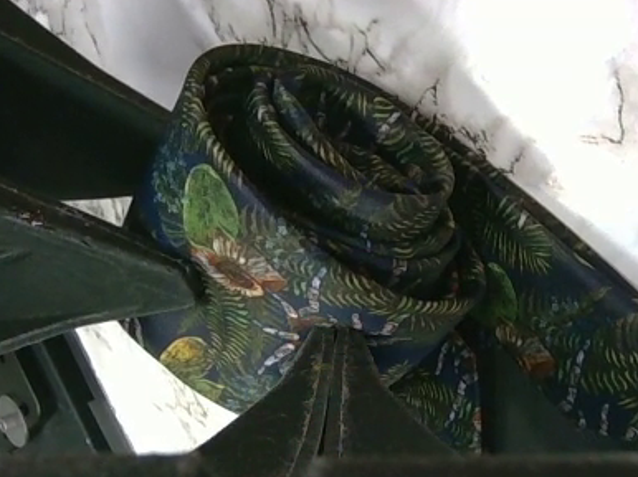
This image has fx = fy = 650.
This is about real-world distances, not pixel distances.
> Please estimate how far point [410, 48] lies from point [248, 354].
86 mm
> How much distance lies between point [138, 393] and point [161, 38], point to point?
150 mm
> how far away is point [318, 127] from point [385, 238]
28 mm
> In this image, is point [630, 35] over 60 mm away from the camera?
yes
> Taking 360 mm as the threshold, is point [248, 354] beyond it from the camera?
no
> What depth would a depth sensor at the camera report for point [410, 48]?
165 mm
